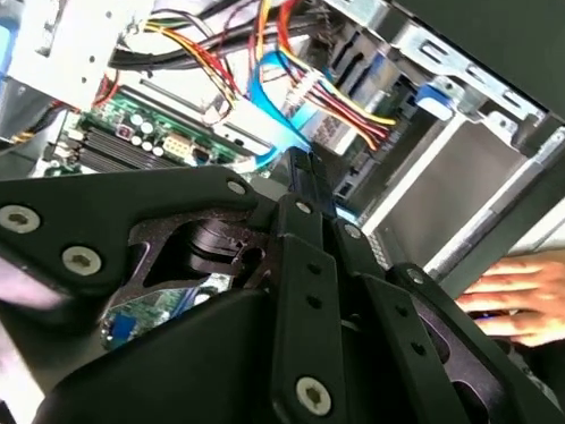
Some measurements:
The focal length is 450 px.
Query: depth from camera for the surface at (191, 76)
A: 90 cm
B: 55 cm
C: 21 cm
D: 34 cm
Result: D
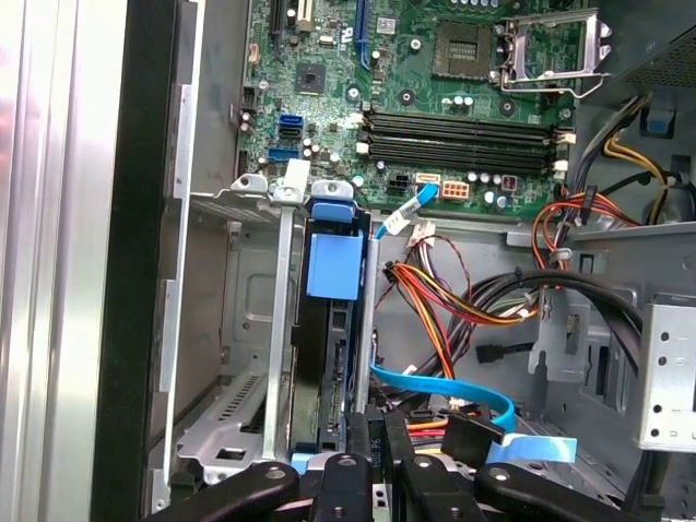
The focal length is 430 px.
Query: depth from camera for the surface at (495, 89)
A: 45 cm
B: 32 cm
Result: B
